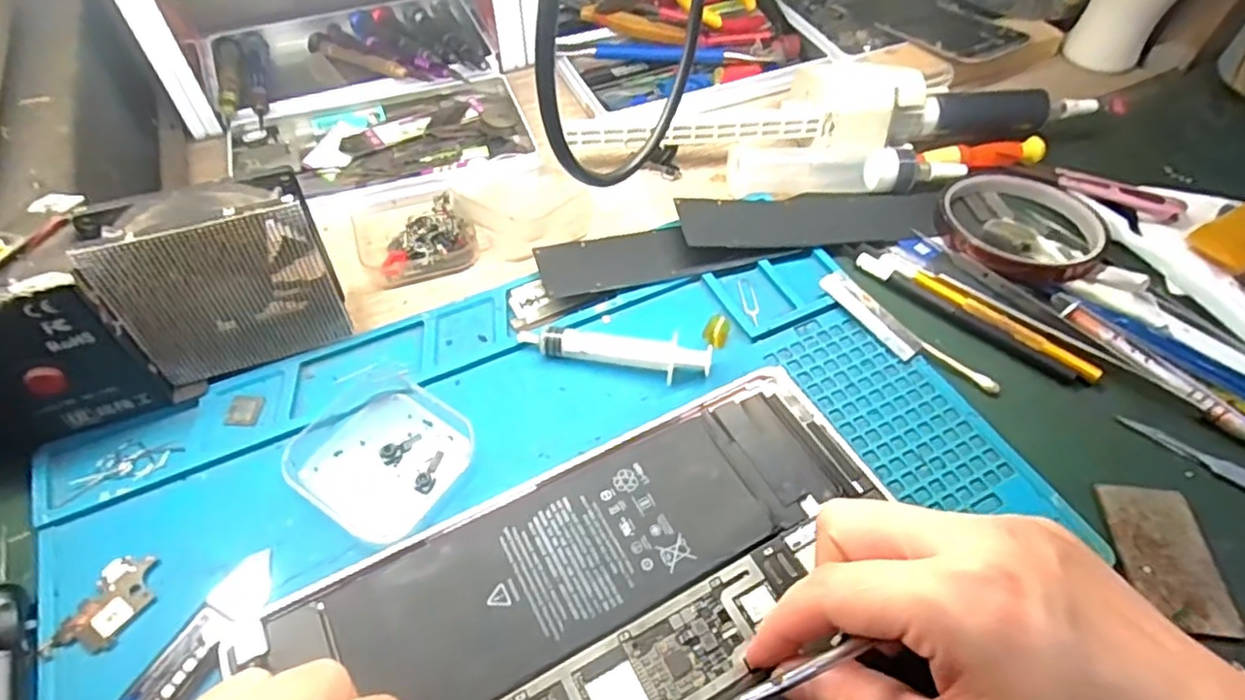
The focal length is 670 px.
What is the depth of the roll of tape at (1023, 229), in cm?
37.7
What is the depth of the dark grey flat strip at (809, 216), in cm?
37.3
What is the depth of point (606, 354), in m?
0.309
